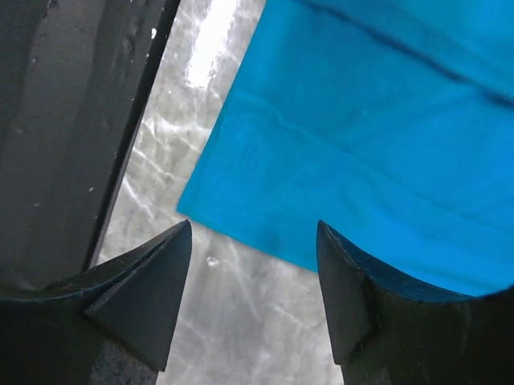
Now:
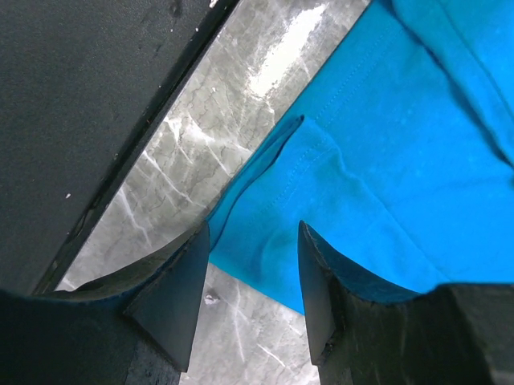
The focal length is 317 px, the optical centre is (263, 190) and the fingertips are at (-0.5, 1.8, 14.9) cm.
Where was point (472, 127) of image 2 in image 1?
[408, 59]
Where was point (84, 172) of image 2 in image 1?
[98, 170]
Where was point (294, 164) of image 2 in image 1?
[240, 129]
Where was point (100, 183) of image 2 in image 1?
[110, 176]
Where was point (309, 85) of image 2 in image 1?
[240, 68]
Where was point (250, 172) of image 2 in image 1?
[211, 145]
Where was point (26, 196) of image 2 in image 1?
[66, 194]
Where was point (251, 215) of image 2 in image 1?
[221, 179]
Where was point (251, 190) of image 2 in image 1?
[214, 158]
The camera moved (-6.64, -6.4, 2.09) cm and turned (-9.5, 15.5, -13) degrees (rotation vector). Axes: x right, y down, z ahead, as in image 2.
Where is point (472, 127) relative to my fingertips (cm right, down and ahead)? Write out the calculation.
In image 1: (408, 59)
Lens distortion: small
Corrected for the turn = (408, 59) rotated by (9.5, -15.5, 13) degrees = (351, 36)
Parallax in x = 351 - 472 = -121 px
Pixels from centre = 351 - 263 = 88 px
Depth = (focal length * move right - pixels from centre * move ahead) / parallax = (317 * (-6.64) - 88 * 2.09) / (-121) = (-2104.88 - 183.92) / (-121) = -2288.8 / (-121) = 18.9 cm
Right of the camera: about 12.7 cm
Down from the camera: about -3.8 cm
Offset = (right, down, depth) - fingertips = (12.7, -3.8, 18.9) - (-0.5, 1.8, 14.9) = (13.2, -5.6, 4.0) cm
Between the fingers? no
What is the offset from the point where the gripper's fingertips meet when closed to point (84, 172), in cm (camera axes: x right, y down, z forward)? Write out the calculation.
In image 1: (98, 170)
Lens distortion: small
Corrected for the turn = (98, 170) rotated by (9.5, -15.5, 13) degrees = (-23, 48)
Parallax in y = 48 - 172 = -124 px
Pixels from centre = 48 - 190 = -142 px
Depth = (focal length * move down - pixels from centre * move ahead) / parallax = (317 * (-6.4) - (-142) * 2.09) / (-124) = (-2028.8 - (-296.78)) / (-124) = -1732.02 / (-124) = 14.0 cm
Right of the camera = (x - centre x) * depth / focal length = (84 - 263) * 14.0 / 317 = -7.9 cm
Down from the camera = (y - centre y) * depth / focal length = (172 - 190) * 14.0 / 317 = -0.8 cm
Offset = (right, down, depth) - fingertips = (-7.9, -0.8, 14.0) - (-0.5, 1.8, 14.9) = (-7.4, -2.6, -0.9) cm
Between the fingers? no
